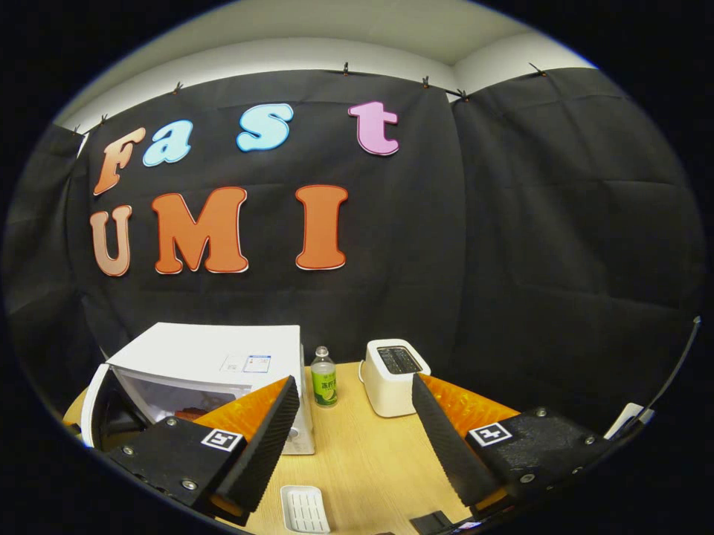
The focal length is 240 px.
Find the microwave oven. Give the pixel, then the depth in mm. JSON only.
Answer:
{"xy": [207, 360], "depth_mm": 360}

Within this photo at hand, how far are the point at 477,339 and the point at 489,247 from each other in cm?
40.7

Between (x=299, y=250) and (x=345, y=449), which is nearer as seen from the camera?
(x=345, y=449)

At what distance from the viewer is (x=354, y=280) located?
78.5 cm

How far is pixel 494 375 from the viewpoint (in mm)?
701

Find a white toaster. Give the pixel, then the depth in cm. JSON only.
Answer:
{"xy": [396, 375], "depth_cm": 47.1}

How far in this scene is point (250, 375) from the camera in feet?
1.077

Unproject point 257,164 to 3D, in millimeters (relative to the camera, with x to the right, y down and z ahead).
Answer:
(-314, -376, 645)

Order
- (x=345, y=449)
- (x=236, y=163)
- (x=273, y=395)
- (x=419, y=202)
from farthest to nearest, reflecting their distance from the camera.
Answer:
1. (x=419, y=202)
2. (x=236, y=163)
3. (x=345, y=449)
4. (x=273, y=395)

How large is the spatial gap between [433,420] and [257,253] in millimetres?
710

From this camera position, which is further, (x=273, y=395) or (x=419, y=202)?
(x=419, y=202)

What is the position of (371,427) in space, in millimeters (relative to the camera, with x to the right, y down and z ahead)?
(39, 438, 450)

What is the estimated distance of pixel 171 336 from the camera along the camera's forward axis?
43.8cm

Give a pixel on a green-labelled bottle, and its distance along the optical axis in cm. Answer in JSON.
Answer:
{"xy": [323, 376], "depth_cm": 49.9}

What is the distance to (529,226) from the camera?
24.83 inches

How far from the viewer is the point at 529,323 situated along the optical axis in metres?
0.617

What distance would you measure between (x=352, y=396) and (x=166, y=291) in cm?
73.7

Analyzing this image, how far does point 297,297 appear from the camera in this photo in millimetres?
751

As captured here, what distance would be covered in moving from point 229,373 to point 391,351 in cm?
41.0

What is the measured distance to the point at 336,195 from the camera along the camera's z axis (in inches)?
28.80

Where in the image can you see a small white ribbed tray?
[305, 509]
